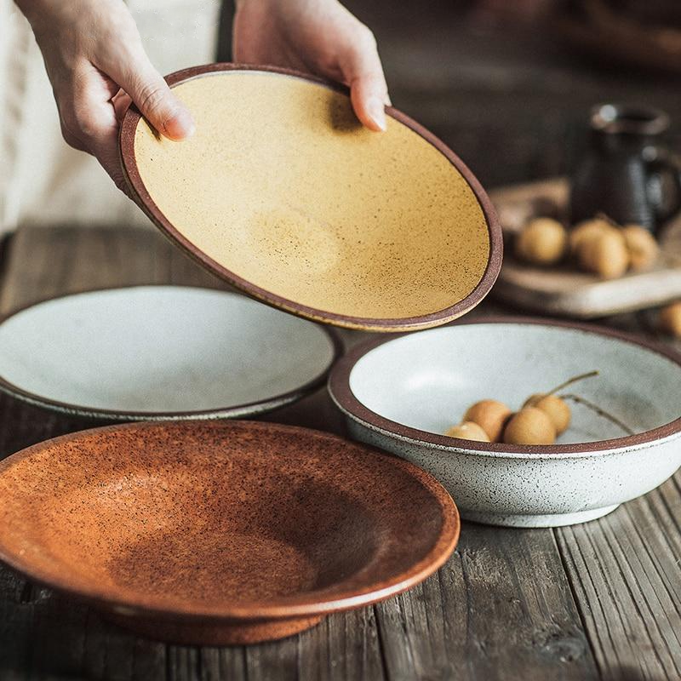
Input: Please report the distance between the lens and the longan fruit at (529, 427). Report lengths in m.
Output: About 0.78 metres from the camera.
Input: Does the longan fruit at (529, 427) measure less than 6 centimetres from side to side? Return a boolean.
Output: true
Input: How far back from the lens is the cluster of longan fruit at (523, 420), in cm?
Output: It's about 78 centimetres away.
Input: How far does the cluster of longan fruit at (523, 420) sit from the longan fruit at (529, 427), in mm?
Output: Approximately 6 millimetres.
